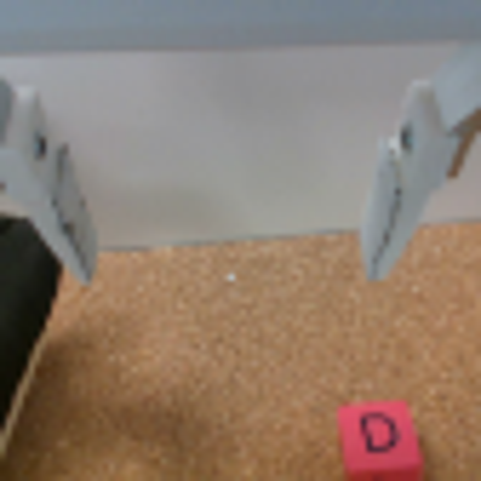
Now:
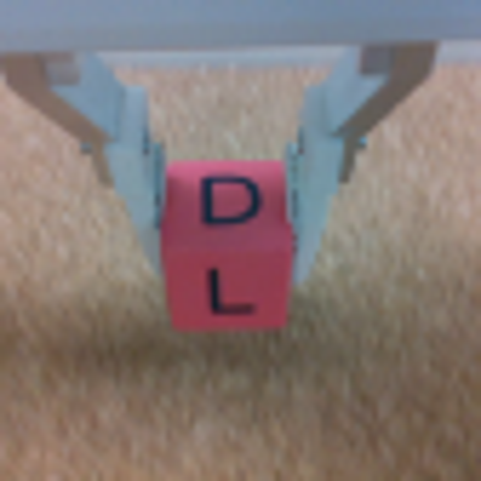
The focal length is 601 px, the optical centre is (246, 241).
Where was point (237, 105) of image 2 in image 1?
[352, 269]
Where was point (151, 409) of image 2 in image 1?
out of view
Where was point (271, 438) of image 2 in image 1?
out of view
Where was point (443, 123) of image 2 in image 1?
out of view
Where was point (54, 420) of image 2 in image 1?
out of view
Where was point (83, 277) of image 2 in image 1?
[269, 412]
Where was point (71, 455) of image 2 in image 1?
out of view
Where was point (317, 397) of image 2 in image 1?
out of view
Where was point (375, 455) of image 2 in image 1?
out of view
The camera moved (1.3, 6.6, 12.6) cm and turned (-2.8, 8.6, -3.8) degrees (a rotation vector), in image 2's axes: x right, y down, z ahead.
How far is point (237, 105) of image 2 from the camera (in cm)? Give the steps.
Match in image 1: (352, 269)
Lens distortion: small
With the camera's turn undone = (352, 269) rotated by (2.8, -8.6, 3.8) degrees = (260, 243)
Shift in y = 243 - 105 = 138 px
Pixels from centre = 243 - 241 = 2 px
Depth = (focal length × move down - pixels from centre × move ahead) / shift = (601 × 6.6 - 2 × 12.6) / 138 = (3966.6 - 25.2) / 138 = 3941.4 / 138 = 28.6 cm
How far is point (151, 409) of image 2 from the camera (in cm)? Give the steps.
Match in image 1: out of view, so can't triangulate
Depth ≈ 18.0 cm
